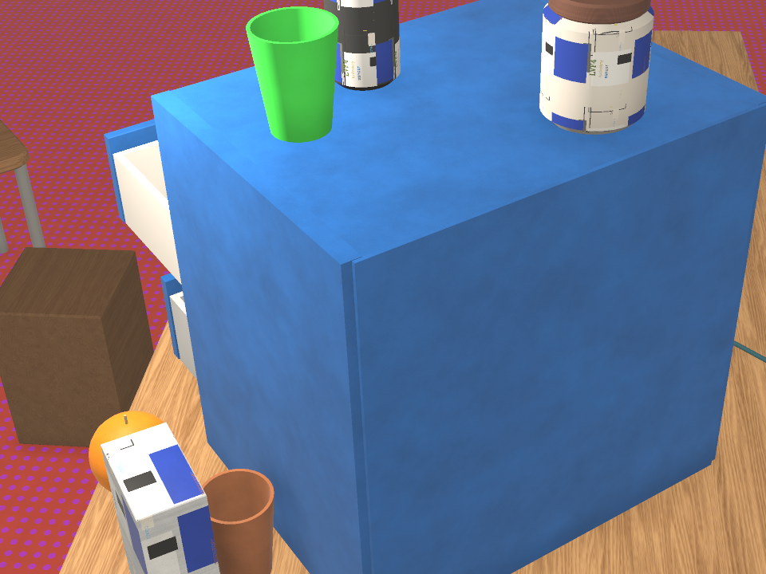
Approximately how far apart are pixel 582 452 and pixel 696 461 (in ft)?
0.568

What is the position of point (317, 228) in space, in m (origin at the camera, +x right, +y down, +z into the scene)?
(-0.044, -0.040, 0.831)

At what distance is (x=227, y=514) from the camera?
1082 mm

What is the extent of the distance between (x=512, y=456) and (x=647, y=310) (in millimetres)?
163

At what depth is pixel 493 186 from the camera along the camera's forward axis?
86.8 centimetres

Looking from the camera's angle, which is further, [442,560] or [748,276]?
[748,276]

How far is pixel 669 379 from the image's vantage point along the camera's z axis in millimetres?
1066

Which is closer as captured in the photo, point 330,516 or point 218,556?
point 330,516

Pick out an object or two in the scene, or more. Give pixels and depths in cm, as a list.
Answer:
- cup [246, 536]: 102.6 cm

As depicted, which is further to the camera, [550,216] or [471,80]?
[471,80]

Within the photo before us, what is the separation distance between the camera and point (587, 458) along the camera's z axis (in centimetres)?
105.5

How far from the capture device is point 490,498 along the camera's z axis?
100.4cm

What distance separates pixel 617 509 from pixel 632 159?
37.7cm

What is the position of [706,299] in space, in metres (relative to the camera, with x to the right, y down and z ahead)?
(0.276, 0.011, 1.038)

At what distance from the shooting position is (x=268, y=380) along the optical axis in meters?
1.000

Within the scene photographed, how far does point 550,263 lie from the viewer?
90.3cm

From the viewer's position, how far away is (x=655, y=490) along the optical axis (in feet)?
3.752

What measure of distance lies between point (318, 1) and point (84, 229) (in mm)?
1651
